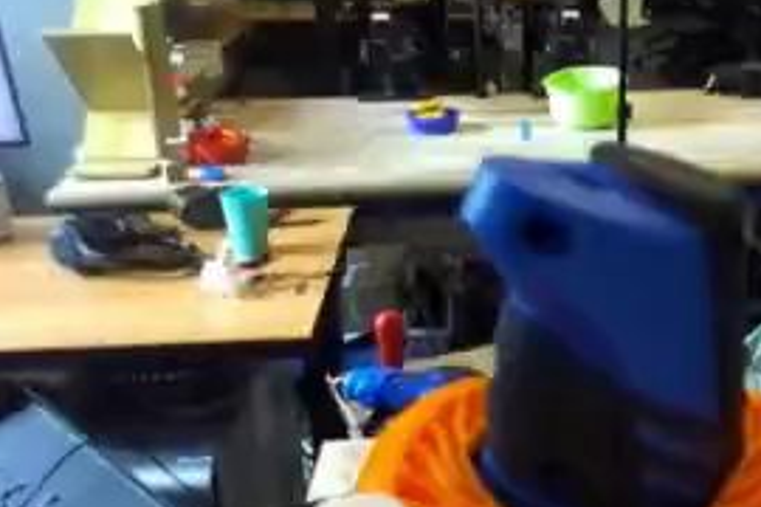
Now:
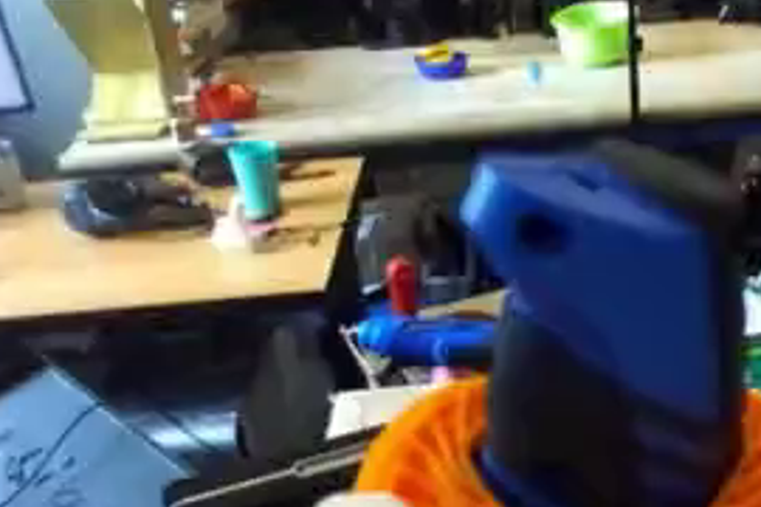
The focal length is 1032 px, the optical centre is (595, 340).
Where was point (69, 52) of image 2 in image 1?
[65, 89]
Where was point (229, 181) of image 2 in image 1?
[219, 224]
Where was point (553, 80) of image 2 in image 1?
[542, 140]
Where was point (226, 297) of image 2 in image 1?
[212, 340]
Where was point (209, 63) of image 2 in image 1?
[203, 106]
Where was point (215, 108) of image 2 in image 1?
[207, 151]
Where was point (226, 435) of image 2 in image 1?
[204, 481]
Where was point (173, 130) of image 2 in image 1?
[163, 171]
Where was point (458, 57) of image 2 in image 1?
[449, 113]
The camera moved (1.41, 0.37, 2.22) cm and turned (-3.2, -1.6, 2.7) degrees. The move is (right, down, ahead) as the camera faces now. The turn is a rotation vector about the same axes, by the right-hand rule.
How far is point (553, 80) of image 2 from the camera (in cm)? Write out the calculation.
Same point in image 1: (542, 140)
Lens distortion: small
Corrected for the turn = (542, 140) rotated by (3.2, 1.6, -2.7) degrees = (560, 82)
Parallax in x = 560 - 553 = 7 px, too small to triangulate
Depth by eye ≈ 239.0 cm
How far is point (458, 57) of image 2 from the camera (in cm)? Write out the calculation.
Same point in image 1: (449, 113)
Lens distortion: small
Corrected for the turn = (449, 113) rotated by (3.2, 1.6, -2.7) degrees = (464, 59)
Parallax in x = 464 - 458 = 6 px, too small to triangulate
Depth by eye ≈ 247.2 cm
